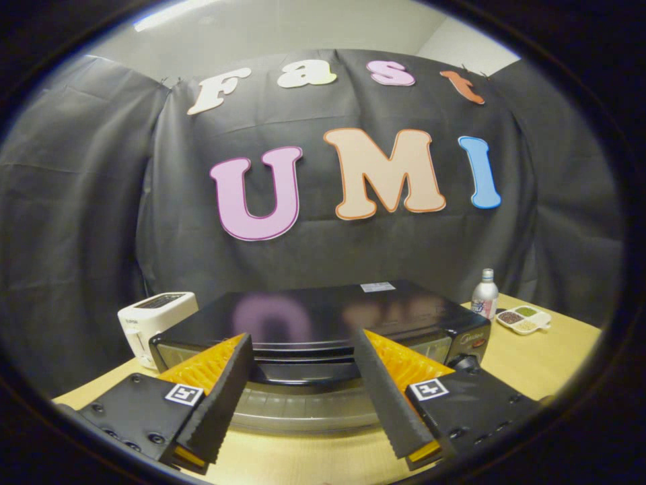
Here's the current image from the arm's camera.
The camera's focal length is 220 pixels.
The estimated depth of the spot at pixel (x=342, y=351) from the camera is 155 millimetres.
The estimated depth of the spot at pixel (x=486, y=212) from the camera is 604 millimetres.
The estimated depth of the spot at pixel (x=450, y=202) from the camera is 605 millimetres.
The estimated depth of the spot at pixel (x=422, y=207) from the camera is 605 millimetres.
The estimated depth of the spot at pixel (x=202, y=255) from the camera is 641 millimetres.
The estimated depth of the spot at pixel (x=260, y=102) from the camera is 634 millimetres.
